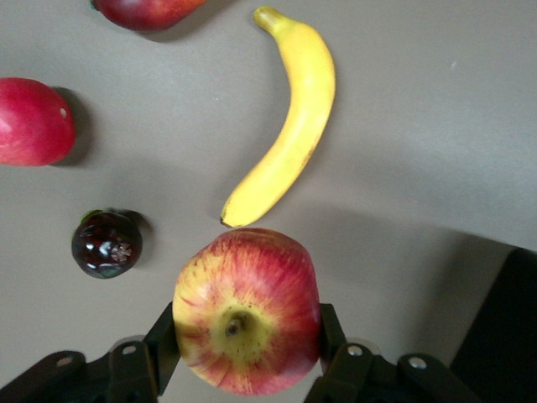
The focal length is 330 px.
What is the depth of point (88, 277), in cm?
35.1
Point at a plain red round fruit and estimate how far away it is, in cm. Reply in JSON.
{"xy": [29, 122], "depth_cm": 25.3}
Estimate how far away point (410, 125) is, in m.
0.294
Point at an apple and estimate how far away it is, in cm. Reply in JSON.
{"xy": [243, 311], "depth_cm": 13.1}
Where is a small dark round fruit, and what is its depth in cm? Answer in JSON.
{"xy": [107, 243], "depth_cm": 28.6}
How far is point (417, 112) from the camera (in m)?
0.291
